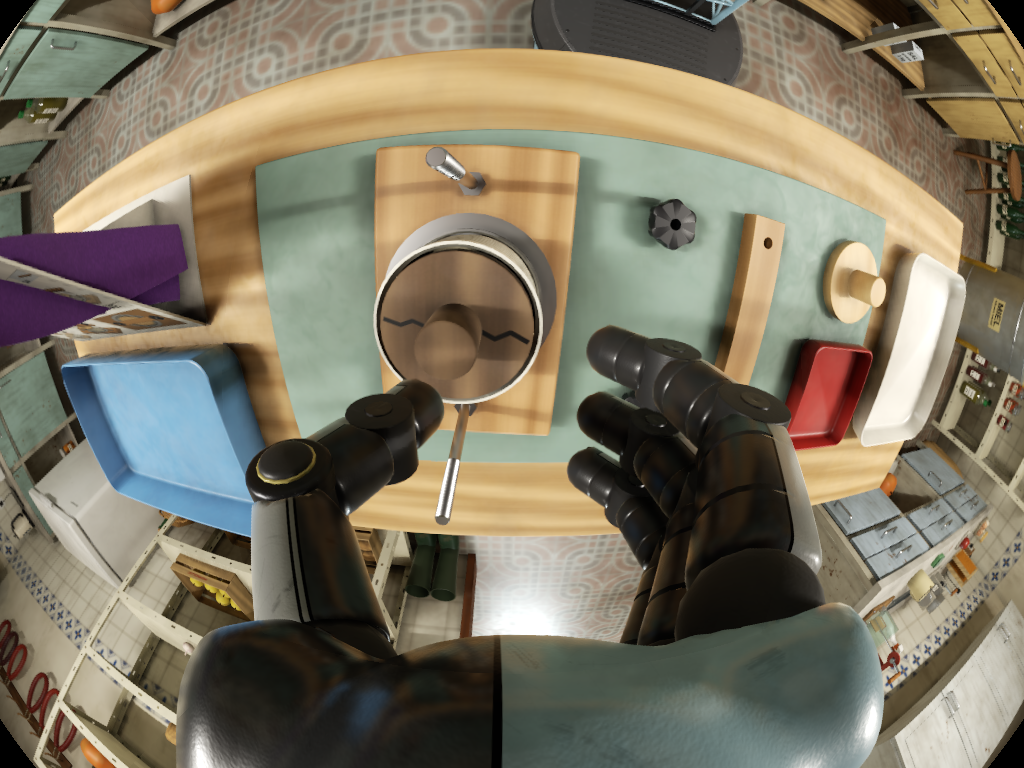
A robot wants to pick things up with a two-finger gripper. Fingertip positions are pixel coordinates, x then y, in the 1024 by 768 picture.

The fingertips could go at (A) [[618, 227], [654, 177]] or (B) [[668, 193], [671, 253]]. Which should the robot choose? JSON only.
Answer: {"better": "B", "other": "slips"}

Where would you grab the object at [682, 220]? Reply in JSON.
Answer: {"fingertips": [[663, 259], [668, 188]]}

